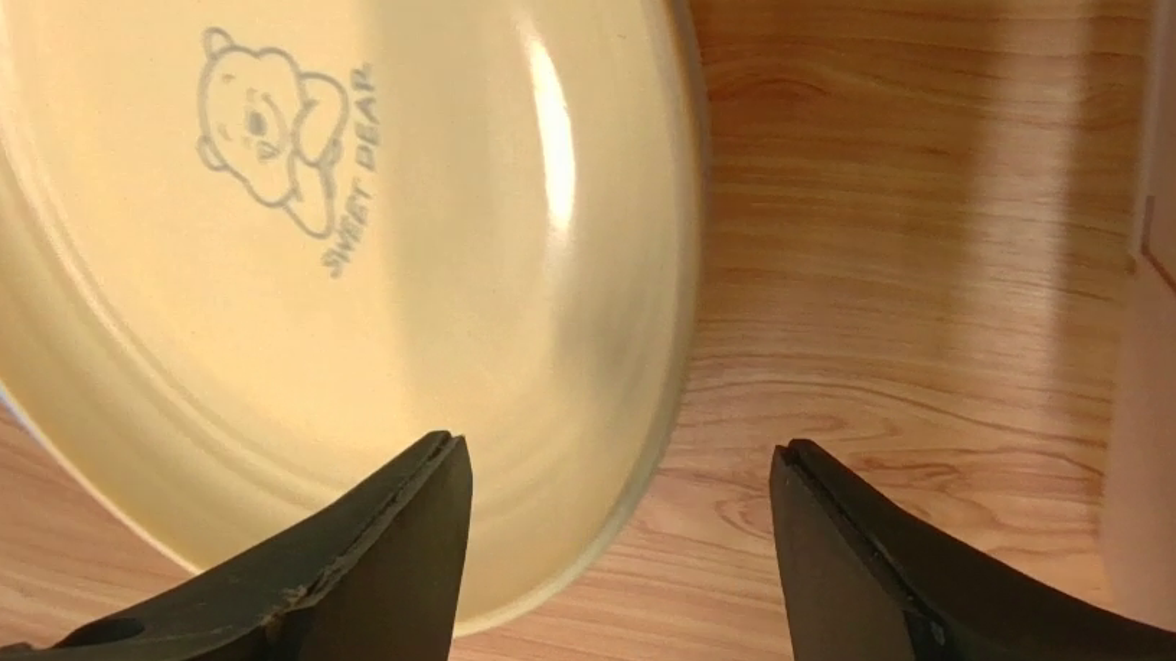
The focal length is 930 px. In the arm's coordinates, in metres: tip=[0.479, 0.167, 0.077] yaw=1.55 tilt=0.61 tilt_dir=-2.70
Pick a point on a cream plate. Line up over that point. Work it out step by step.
Cream plate: pixel (265, 77)
Going straight down, the gripper lands at: (635, 418)
Error right in the picture ≈ -0.087 m
Error up in the picture ≈ 0.055 m
Picture right, in the arm's axes = (cos(yaw), sin(yaw)) = (cos(1.55), sin(1.55)) = (0.021, 1.000)
Picture up, in the arm's axes = (-sin(yaw), cos(yaw)) = (-1.000, 0.021)
Move = error right * picture right + error up * picture up = -0.087 * (0.021, 1.000) + 0.055 * (-1.000, 0.021) = (-0.057, -0.086) m
Target = tip + move = (0.479, 0.167) + (-0.057, -0.086) = (0.422, 0.081) m
Length of the move = sqrt((-0.057)^2 + (-0.086)^2) = 0.103 m
Lined up before moving (within 0.02 m)? 0.103 >= 0.02, so no
